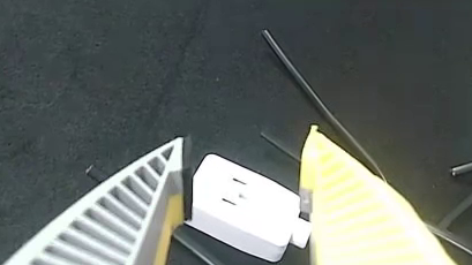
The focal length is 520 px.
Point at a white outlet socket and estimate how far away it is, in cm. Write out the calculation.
Pixel: (239, 207)
Opposite edges: (233, 246), (265, 176)
Apparent size = √((265 - 233)² + (246 - 176)²) = 77 px
Actual size ≈ 3.3 cm
Distance = focal length × actual size / apparent size = 520 × 3.3 / 77 = 22.3 cm
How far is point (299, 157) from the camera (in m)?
0.269
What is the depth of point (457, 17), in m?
0.380
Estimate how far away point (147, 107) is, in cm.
28.4
